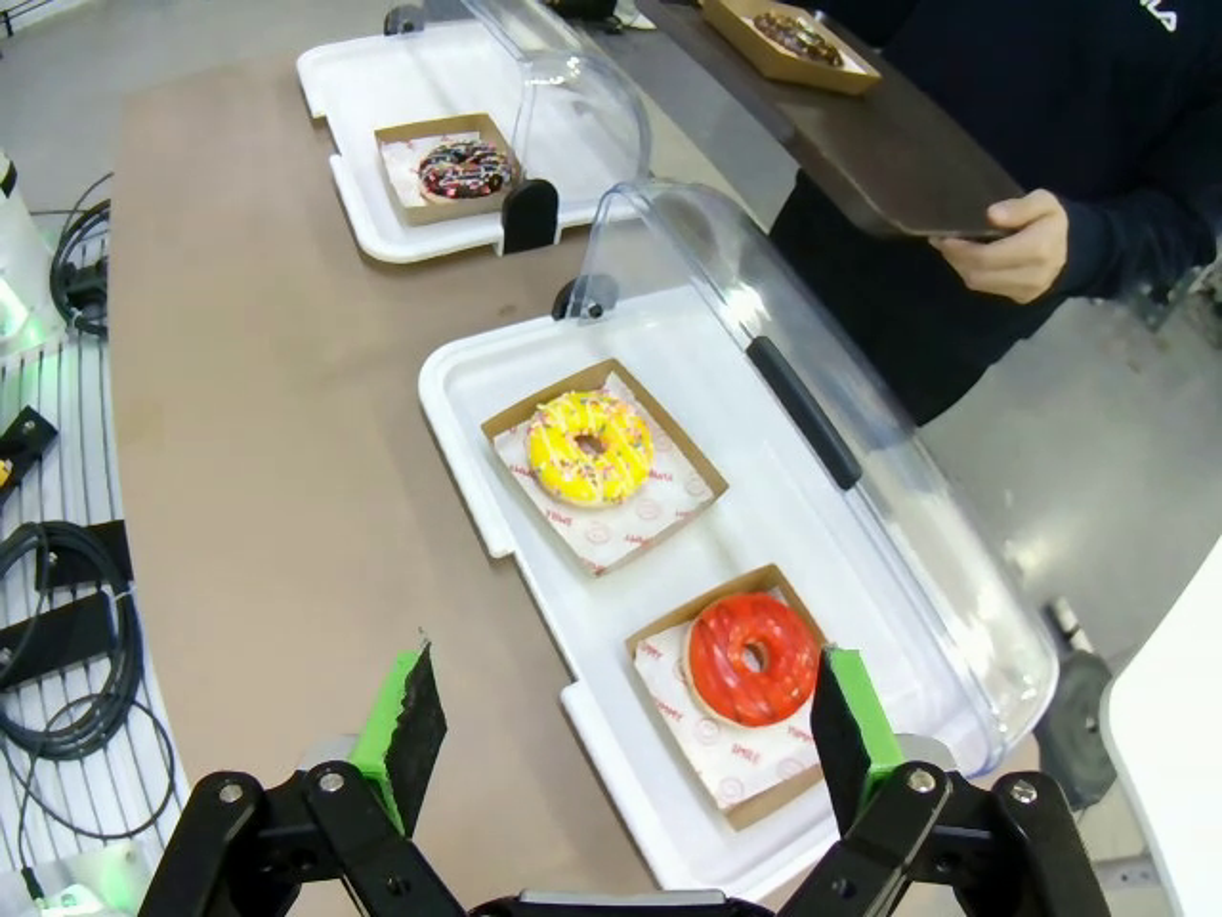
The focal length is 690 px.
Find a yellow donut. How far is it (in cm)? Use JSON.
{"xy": [587, 440], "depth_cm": 50.9}
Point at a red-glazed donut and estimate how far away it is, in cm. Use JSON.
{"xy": [749, 629], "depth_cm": 45.2}
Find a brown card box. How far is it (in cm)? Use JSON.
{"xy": [760, 581], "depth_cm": 48.1}
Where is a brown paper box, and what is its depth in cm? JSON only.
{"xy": [778, 58], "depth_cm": 48.8}
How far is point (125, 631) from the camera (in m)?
0.505
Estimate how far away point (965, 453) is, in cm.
182.9
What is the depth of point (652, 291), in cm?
59.3
